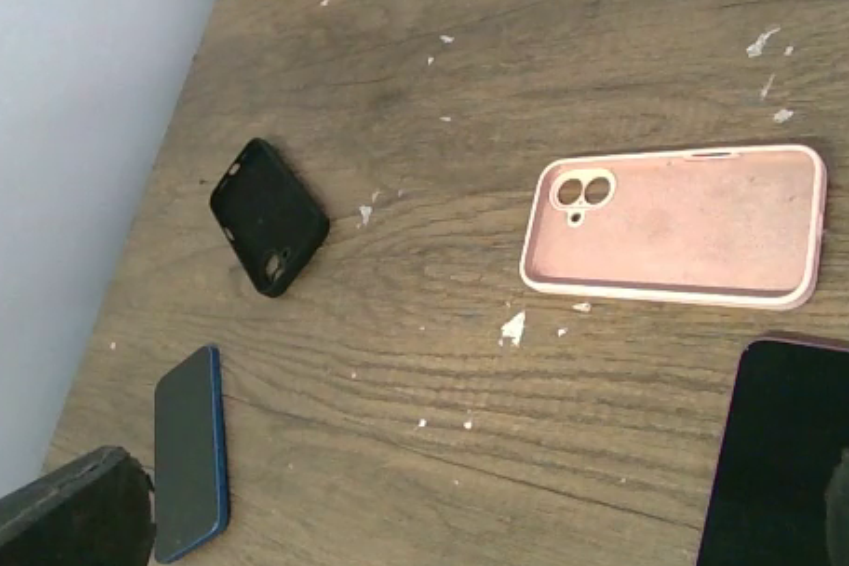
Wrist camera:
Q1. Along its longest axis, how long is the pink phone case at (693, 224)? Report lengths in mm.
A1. Approximately 154mm.

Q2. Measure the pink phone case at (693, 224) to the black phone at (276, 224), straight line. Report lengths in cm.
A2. Approximately 33.6cm.

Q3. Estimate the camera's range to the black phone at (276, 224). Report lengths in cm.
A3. Approximately 56.5cm.

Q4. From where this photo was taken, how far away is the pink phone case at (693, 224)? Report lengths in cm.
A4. Approximately 35.5cm.

